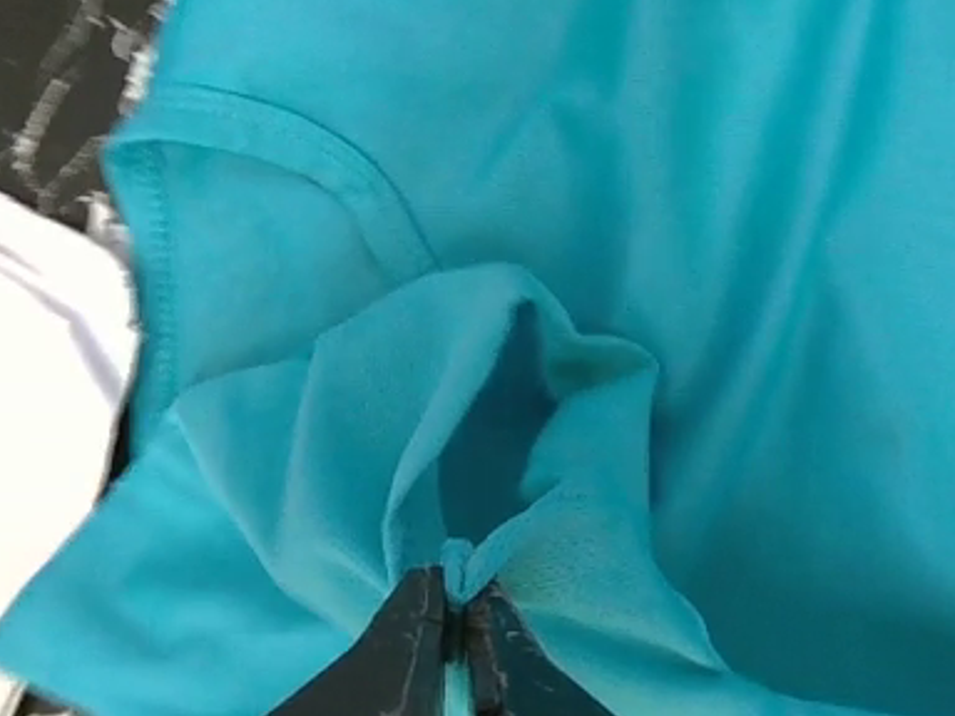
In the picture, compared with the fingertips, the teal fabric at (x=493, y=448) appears higher.
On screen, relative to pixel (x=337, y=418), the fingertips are lower.
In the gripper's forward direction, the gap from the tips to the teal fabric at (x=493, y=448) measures 69 millimeters.
